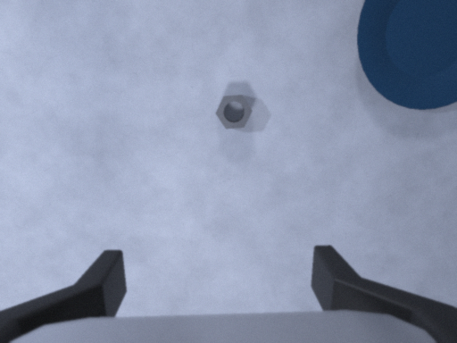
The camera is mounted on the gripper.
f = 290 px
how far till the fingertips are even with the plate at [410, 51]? 0.27 m
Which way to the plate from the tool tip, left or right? Right
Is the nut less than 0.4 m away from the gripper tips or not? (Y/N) Y
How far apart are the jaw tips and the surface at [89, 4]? 0.36 m
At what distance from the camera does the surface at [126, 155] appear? 0.39 m
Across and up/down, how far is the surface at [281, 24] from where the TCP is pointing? 0.08 m to the right, 0.14 m up
